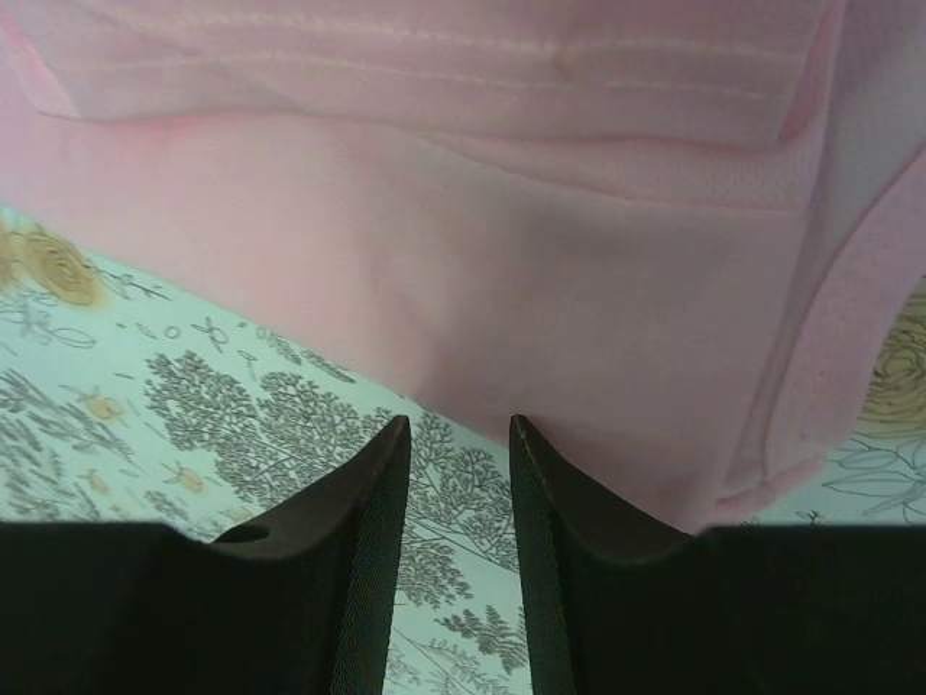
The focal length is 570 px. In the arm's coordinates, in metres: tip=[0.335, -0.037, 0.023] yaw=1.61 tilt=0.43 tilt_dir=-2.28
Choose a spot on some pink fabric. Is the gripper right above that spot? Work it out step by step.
Pink fabric: pixel (573, 216)
Going straight down, the gripper lands at: (468, 408)
Offset right in the picture ≈ 0.023 m
Offset up in the picture ≈ 0.058 m
Picture right, in the arm's axes = (cos(yaw), sin(yaw)) = (cos(1.61), sin(1.61)) = (-0.039, 0.999)
Picture up, in the arm's axes = (-sin(yaw), cos(yaw)) = (-0.999, -0.039)
Move = offset right × picture right + offset up × picture up = 0.023 × (-0.039, 0.999) + 0.058 × (-0.999, -0.039) = (-0.059, 0.021) m
New position = tip + move = (0.335, -0.037) + (-0.059, 0.021) = (0.276, -0.016) m
Distance to move = √((-0.059)² + 0.021²) = 0.063 m
Lined up (within 0.02 m)? 0.063 ≥ 0.02, so no
